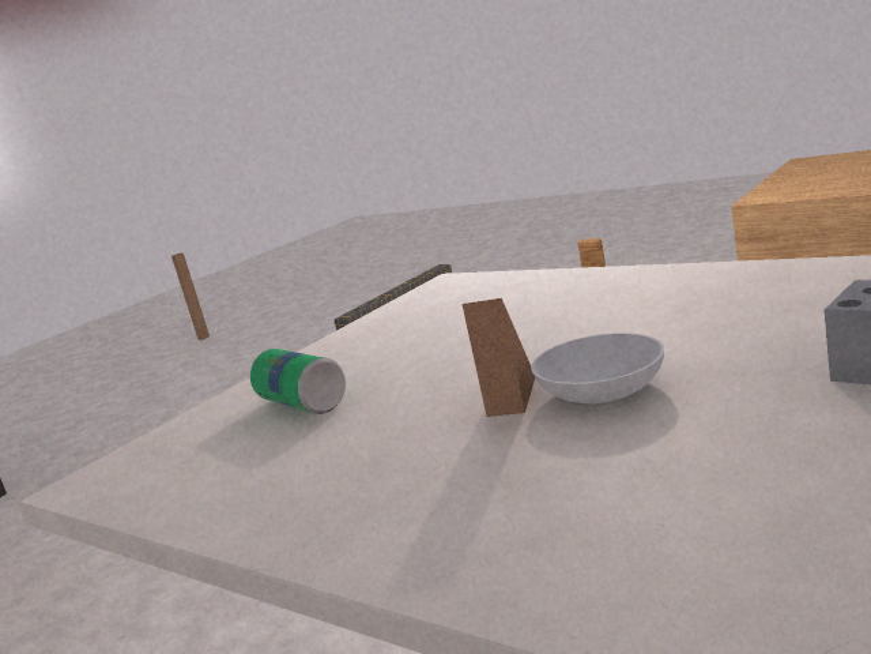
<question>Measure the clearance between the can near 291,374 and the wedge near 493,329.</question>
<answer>Approx. 184 mm</answer>
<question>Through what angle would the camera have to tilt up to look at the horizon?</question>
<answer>Approx. 16°</answer>
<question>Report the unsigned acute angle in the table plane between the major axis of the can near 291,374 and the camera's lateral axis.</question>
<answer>Approx. 48°</answer>
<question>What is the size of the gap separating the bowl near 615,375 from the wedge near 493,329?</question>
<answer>Approx. 10 mm</answer>
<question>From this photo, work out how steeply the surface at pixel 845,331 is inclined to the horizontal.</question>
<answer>Approx. 90°</answer>
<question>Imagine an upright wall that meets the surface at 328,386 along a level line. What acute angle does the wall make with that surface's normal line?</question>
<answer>Approx. 90°</answer>
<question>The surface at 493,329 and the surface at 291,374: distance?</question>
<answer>Approx. 267 mm</answer>
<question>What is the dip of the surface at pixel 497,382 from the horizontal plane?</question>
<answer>Approx. 90°</answer>
